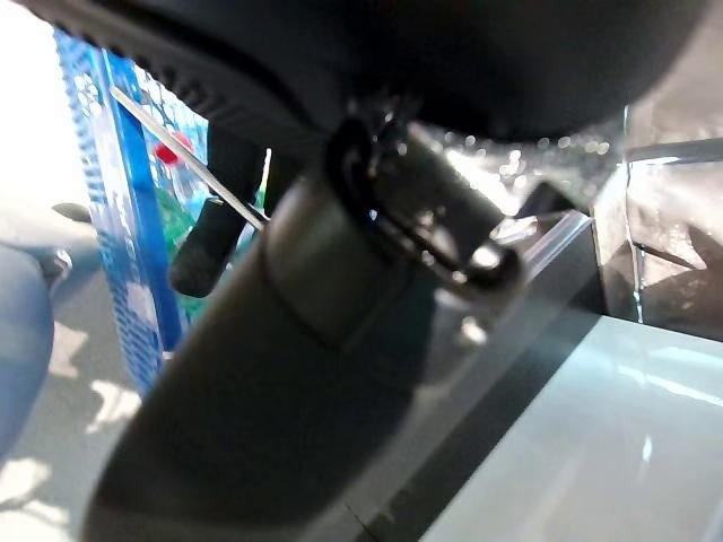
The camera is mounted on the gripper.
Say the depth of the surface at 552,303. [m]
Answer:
0.795 m or so.
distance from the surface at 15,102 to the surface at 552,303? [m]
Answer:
About 0.975 m.
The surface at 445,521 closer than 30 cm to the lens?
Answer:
No.
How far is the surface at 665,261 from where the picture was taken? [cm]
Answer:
About 90.7 cm.
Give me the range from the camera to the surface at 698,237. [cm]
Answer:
Roughly 82.3 cm.
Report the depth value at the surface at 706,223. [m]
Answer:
Approximately 0.800 m.
